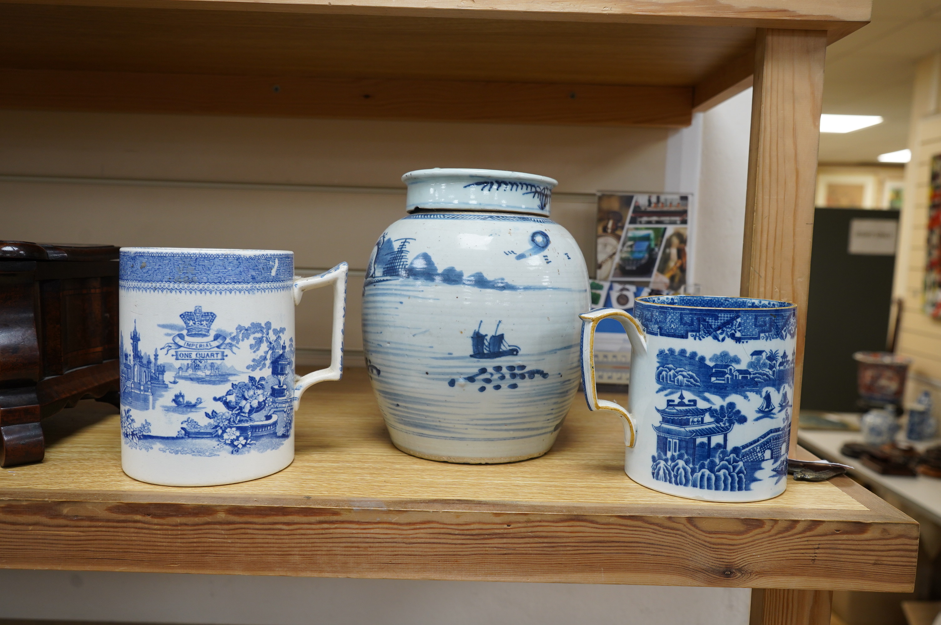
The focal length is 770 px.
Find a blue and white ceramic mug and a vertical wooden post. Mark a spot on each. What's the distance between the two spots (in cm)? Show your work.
Blue and white ceramic mug: at (214, 362), depth ≈ 48.2 cm
Vertical wooden post: at (783, 178), depth ≈ 53.0 cm
Difference in the image plane ≈ 39.5 cm
Depth difference = 53.0 - 48.2 = 4.8 cm
Total distance = √(difference in the image plane² + depth difference²) = √(39.5² + 4.8²) = 39.8 cm
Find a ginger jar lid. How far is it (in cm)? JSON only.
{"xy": [479, 190], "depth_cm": 52.9}
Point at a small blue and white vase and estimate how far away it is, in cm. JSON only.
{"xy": [475, 316], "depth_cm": 50.0}
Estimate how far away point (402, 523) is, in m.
0.465
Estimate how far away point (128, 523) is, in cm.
46.4
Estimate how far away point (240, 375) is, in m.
0.489
